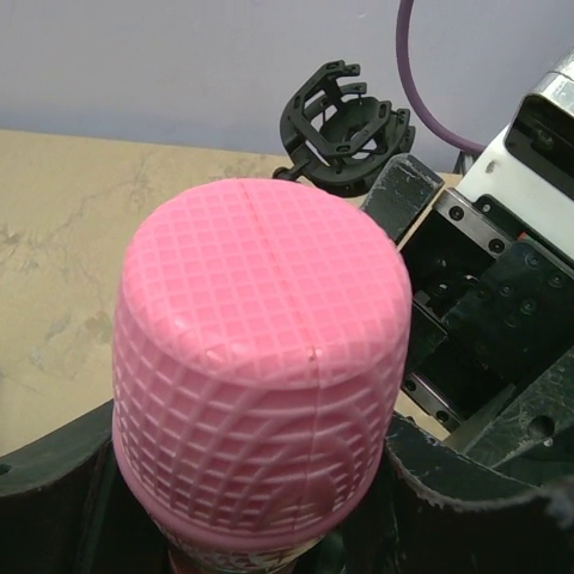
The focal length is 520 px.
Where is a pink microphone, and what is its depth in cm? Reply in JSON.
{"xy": [266, 298], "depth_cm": 6.0}
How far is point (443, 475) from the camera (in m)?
0.073
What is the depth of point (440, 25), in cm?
55.2
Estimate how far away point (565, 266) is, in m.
0.182
